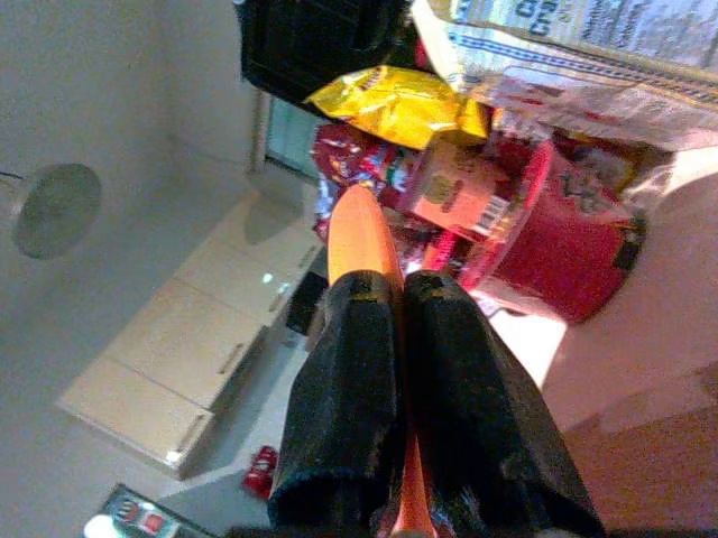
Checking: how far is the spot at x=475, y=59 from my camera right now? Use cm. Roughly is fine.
23 centimetres
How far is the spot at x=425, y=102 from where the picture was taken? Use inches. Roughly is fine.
14 inches
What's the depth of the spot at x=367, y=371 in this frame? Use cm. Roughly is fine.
6 centimetres
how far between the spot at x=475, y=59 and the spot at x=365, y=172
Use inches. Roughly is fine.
8 inches
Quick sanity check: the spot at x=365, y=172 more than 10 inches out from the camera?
yes
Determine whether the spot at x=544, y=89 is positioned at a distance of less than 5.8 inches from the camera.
no
